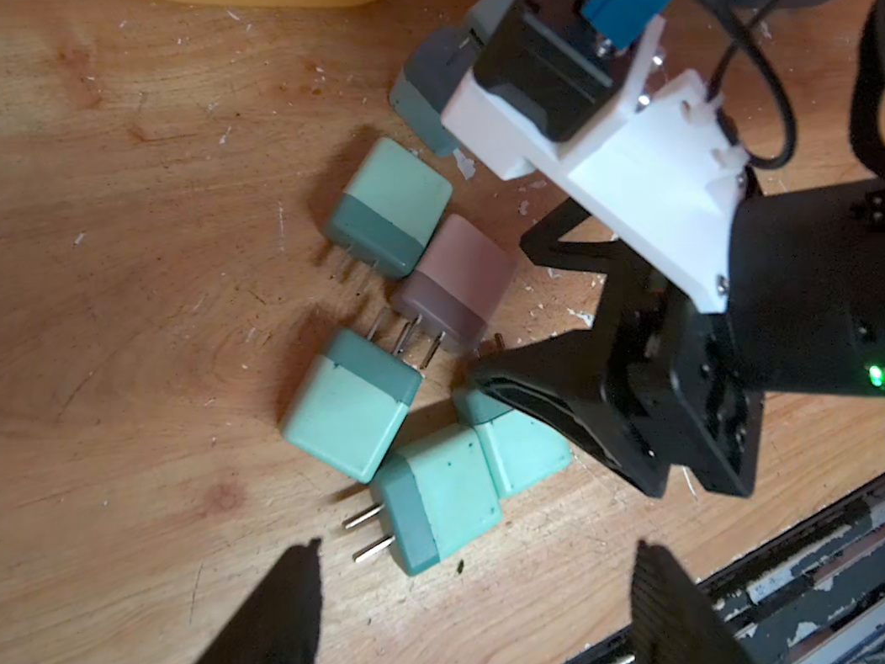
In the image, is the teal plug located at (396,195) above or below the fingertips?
The teal plug located at (396,195) appears above the fingertips in the image.
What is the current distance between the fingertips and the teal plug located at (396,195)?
My estimate: 16.7 centimeters.
